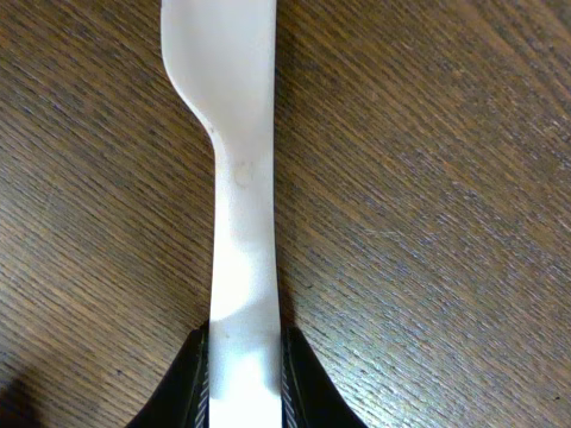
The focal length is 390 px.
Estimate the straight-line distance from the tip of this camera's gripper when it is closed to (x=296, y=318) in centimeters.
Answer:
1.5

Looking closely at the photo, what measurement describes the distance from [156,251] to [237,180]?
1.03 inches

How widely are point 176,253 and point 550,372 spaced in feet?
0.332

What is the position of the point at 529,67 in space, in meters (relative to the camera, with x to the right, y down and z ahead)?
(0.050, -0.030, 0.084)

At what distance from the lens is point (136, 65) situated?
0.253 feet

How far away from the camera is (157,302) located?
0.092 meters

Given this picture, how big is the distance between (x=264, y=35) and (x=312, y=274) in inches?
2.11

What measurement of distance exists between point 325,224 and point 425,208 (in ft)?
0.075

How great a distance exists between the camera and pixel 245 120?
0.080 meters

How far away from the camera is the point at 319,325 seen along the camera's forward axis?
0.319 ft

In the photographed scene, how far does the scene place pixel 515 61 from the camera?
0.084 meters

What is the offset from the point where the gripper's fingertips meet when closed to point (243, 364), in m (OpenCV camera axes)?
(-0.001, 0.004, 0.002)

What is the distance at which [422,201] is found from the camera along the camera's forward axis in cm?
9.0

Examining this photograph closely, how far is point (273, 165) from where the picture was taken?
0.085 metres

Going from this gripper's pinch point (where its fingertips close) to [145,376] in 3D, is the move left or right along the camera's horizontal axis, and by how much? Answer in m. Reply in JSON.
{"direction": "left", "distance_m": 0.027}

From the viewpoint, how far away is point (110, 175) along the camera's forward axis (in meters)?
0.083

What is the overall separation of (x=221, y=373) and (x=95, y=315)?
3.5 centimetres

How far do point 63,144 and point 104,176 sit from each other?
0.036 ft

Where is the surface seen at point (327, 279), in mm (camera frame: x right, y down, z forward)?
(10, 16, 94)

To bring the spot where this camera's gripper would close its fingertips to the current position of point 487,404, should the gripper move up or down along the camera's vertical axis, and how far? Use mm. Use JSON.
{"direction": "down", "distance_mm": 18}

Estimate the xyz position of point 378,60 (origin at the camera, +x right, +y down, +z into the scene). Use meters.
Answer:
(0.019, -0.032, 0.081)

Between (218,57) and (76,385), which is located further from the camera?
(76,385)

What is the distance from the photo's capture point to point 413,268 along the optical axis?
0.095m

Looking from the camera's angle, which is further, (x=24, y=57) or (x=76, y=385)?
(x=76, y=385)
